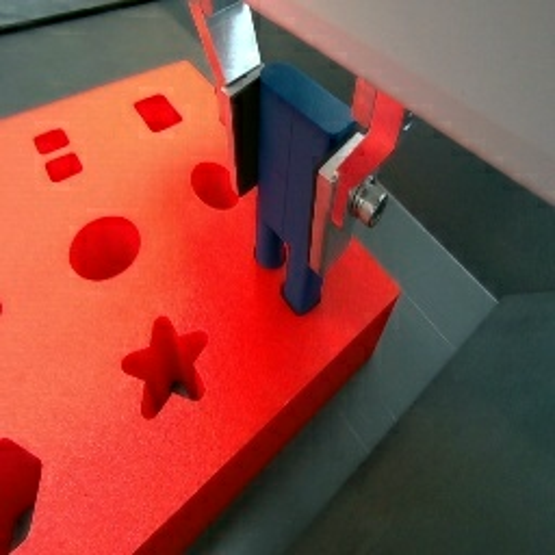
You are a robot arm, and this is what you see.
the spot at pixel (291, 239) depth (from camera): 15.0 centimeters
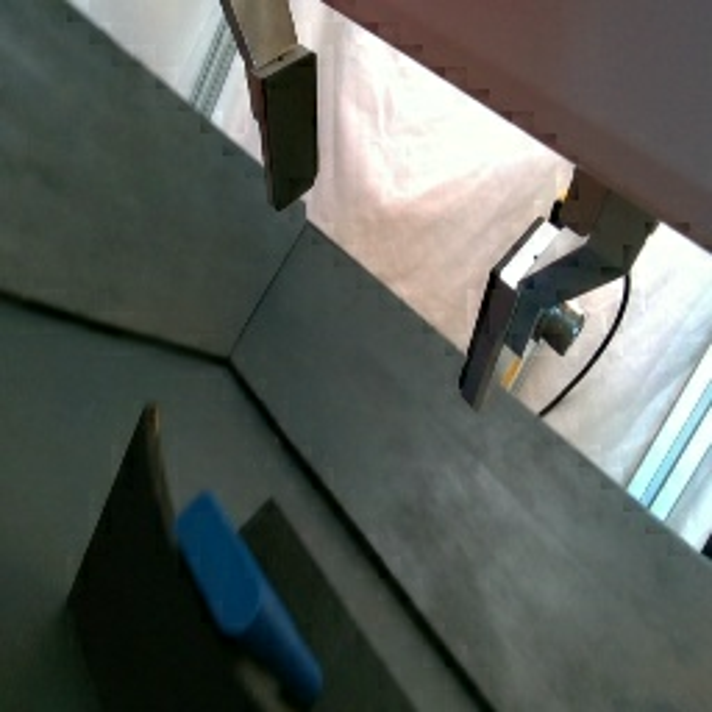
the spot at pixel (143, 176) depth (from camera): 40.8 centimeters
